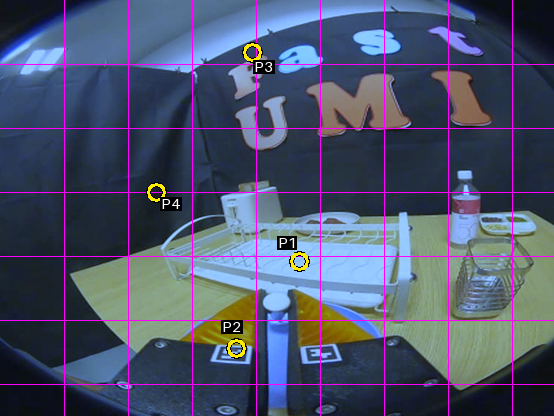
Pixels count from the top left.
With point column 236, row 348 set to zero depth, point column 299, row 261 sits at 39.9 cm.
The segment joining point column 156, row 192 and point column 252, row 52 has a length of 87.3 cm.
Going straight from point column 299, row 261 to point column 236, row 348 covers 40.9 cm.
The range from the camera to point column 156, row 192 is 103.0 cm.
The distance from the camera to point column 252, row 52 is 84.9 cm.
